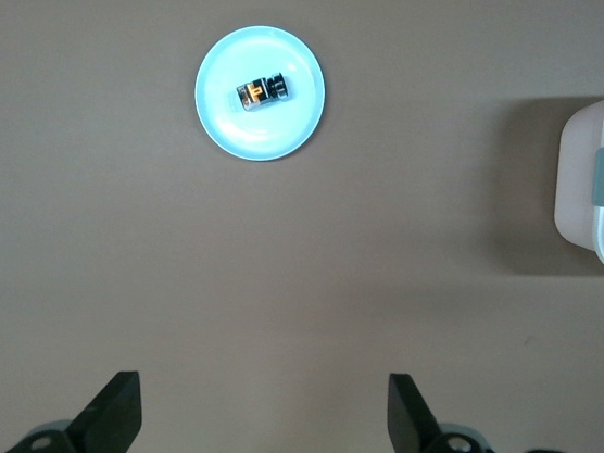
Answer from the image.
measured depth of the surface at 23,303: 26.4 in
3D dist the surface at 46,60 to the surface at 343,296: 22.5 in
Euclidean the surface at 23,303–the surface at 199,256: 12.1 in
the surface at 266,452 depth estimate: 27.1 in
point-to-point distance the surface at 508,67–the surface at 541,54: 1.8 in
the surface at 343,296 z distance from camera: 25.6 in
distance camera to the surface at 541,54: 23.6 in
